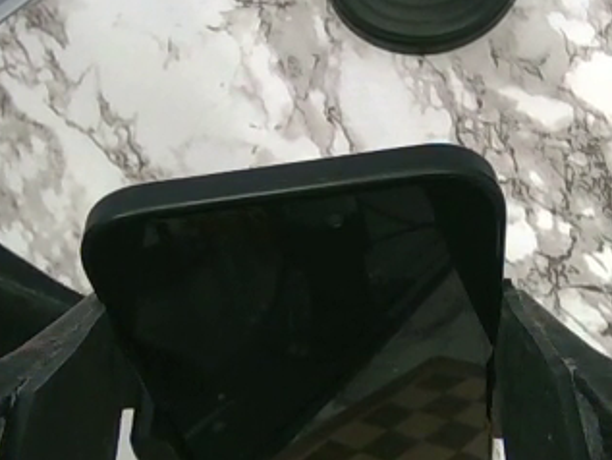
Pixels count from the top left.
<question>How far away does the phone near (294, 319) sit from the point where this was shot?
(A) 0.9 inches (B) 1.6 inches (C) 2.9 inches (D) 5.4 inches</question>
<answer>D</answer>
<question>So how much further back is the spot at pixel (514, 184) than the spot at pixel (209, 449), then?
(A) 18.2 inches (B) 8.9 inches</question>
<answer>B</answer>
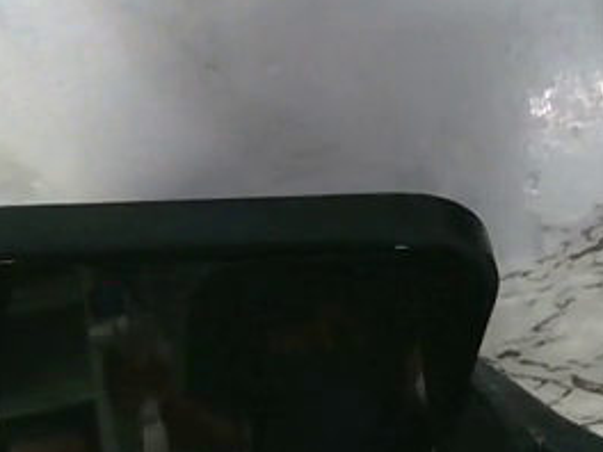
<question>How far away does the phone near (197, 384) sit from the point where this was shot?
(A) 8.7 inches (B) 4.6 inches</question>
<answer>B</answer>
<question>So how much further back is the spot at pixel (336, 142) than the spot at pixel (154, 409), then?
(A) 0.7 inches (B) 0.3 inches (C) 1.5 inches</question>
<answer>C</answer>
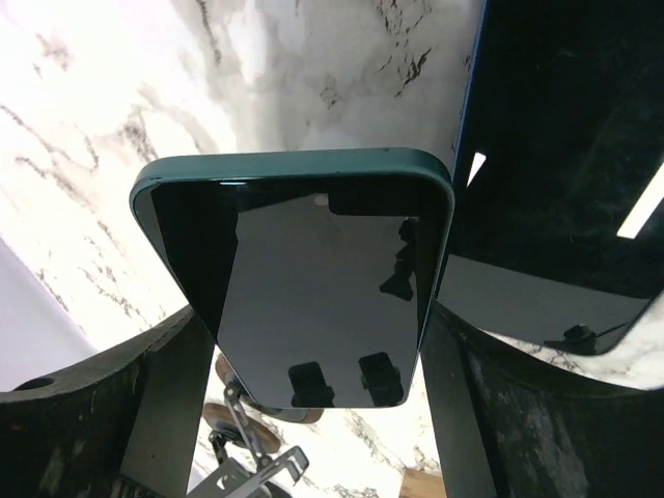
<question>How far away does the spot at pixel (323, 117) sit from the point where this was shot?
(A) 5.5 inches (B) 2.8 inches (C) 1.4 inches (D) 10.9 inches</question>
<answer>A</answer>
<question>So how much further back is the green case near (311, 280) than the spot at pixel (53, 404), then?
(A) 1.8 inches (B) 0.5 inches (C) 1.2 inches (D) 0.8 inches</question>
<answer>A</answer>
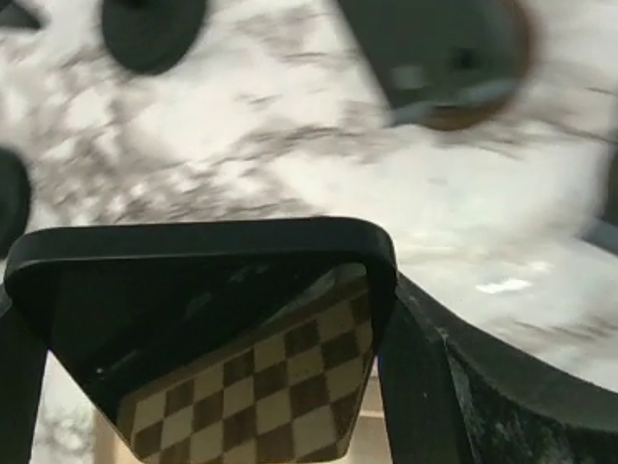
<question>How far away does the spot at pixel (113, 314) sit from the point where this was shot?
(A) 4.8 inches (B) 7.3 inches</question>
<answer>A</answer>
